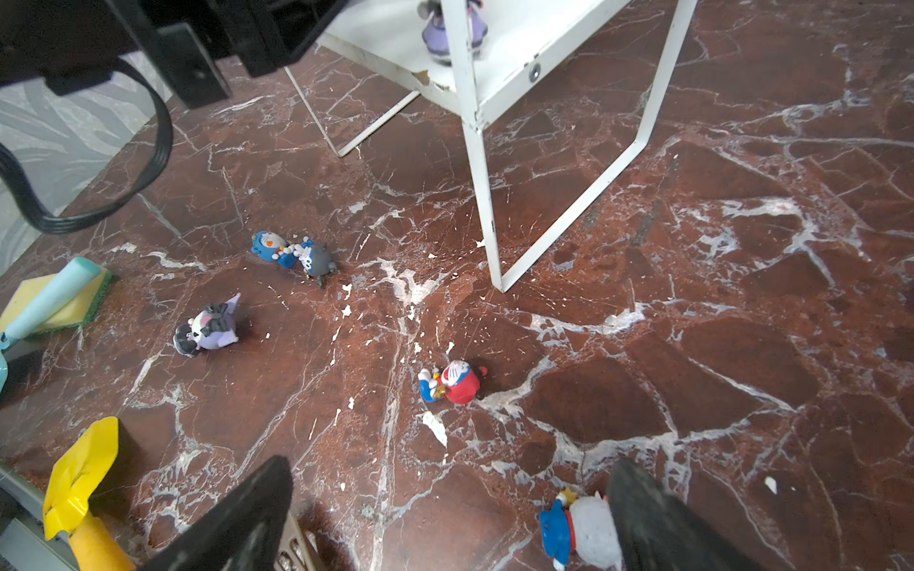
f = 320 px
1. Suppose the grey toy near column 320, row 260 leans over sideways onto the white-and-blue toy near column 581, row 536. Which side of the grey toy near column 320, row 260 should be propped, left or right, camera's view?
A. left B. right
B
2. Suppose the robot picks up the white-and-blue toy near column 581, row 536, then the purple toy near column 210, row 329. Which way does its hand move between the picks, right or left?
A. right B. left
B
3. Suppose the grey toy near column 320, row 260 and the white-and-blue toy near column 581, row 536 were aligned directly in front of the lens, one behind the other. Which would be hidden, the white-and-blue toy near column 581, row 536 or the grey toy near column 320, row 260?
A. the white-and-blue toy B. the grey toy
B
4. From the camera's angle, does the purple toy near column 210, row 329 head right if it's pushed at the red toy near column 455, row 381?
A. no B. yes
B
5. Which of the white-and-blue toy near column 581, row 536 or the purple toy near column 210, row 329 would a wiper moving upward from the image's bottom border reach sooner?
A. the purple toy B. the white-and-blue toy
B
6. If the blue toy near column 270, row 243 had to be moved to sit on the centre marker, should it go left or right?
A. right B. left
A
